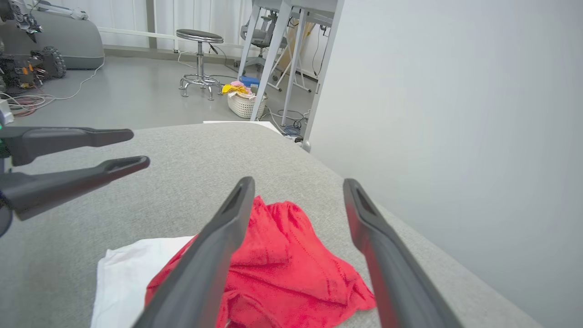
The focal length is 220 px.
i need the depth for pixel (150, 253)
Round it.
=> 24 centimeters
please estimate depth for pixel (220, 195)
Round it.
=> 33 centimeters
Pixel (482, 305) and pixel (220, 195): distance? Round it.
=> 37 centimeters
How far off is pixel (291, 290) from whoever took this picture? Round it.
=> 19 centimeters
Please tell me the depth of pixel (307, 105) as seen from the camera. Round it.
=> 215 centimeters
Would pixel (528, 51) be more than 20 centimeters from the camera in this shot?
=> Yes
